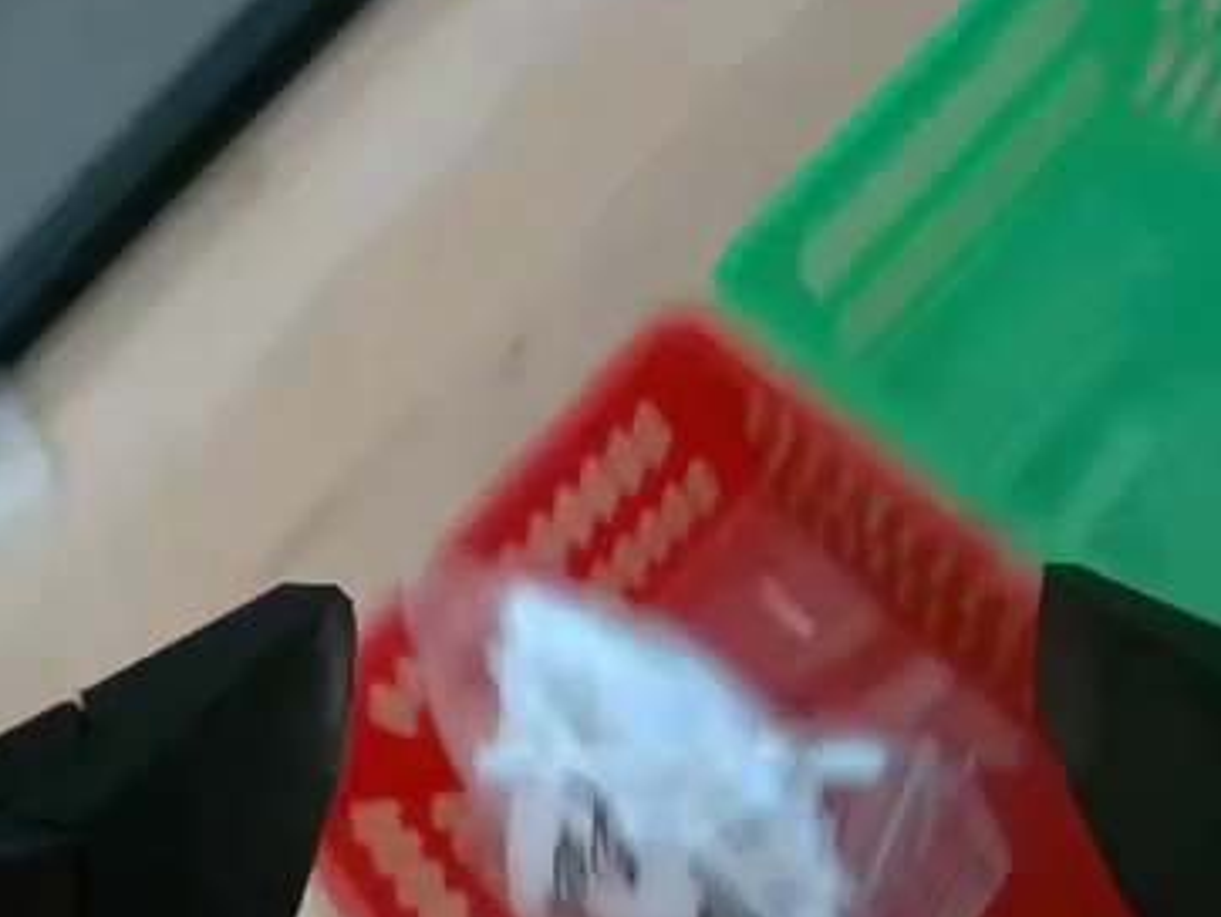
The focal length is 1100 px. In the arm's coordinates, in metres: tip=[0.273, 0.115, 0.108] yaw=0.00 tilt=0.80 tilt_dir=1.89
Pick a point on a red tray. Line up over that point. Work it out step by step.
Red tray: at (689, 453)
Going straight down, the gripper lands at: (819, 725)
Gap right in the picture ≈ -0.018 m
Gap up in the picture ≈ 0.047 m
Picture right, in the arm's axes = (cos(yaw), sin(yaw)) = (cos(0.00), sin(0.00)) = (1.000, 0.000)
Picture up, in the arm's axes = (-sin(yaw), cos(yaw)) = (0.000, 1.000)
Move = gap right × picture right + gap up × picture up = -0.018 × (1.000, 0.000) + 0.047 × (0.000, 1.000) = (-0.018, 0.047) m
Goal = tip + move = (0.273, 0.115) + (-0.018, 0.047) = (0.255, 0.162) m
Distance to move = √((-0.018)² + 0.047²) = 0.050 m
Lined up before the move (within 0.02 m)? 0.050 ≥ 0.02, so no
